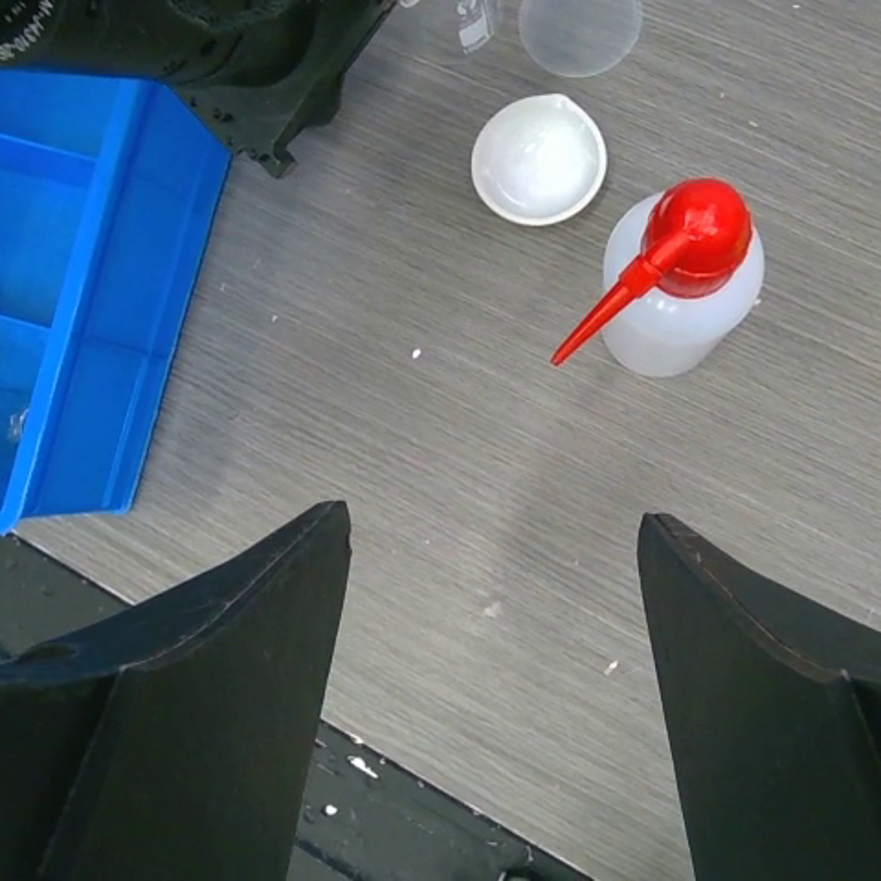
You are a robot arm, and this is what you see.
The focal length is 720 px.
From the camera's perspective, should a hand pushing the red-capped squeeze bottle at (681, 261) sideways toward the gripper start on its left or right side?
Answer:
Right
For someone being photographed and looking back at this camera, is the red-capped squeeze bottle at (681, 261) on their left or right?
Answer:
Left
